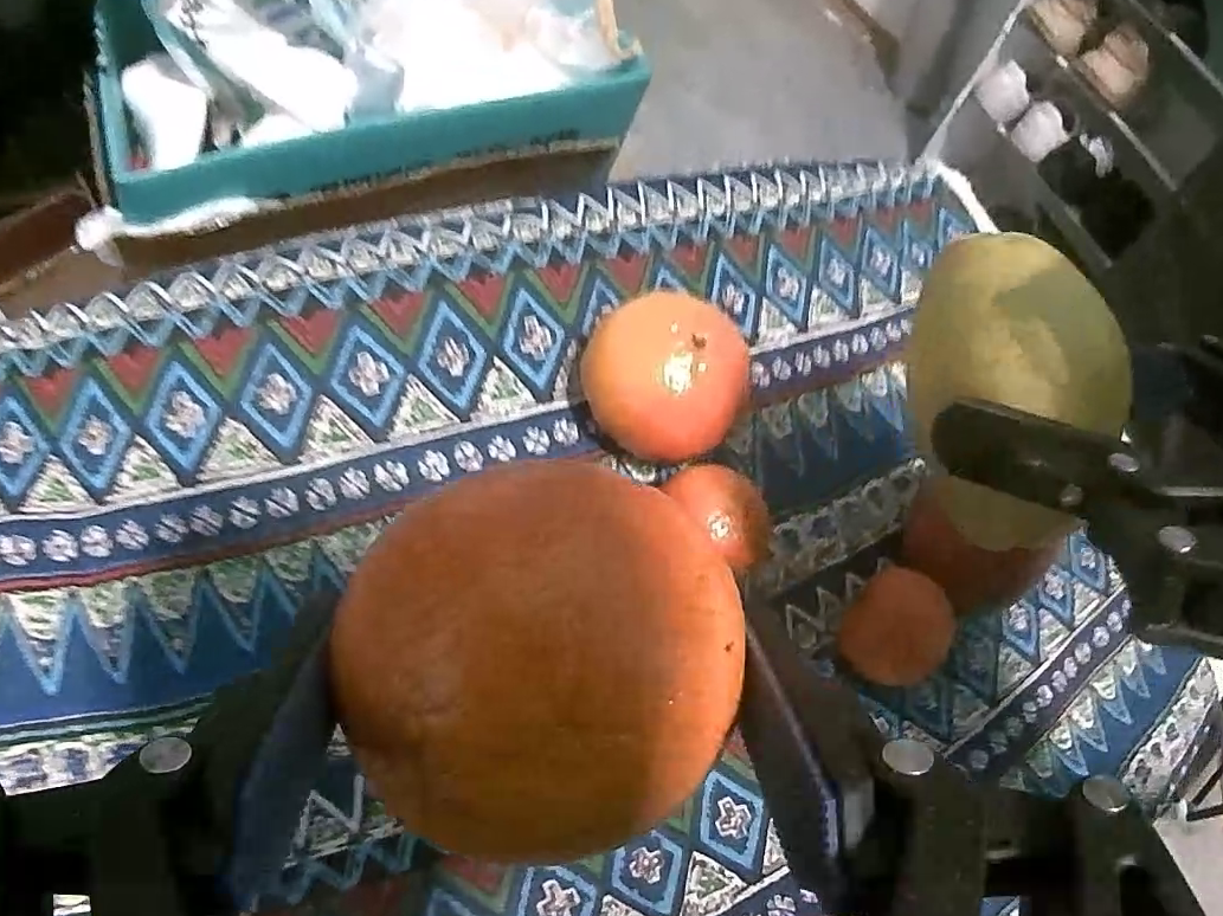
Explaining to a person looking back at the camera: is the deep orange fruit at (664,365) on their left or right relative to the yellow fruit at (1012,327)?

right

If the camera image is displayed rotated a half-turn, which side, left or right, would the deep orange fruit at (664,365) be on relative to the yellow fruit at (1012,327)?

right

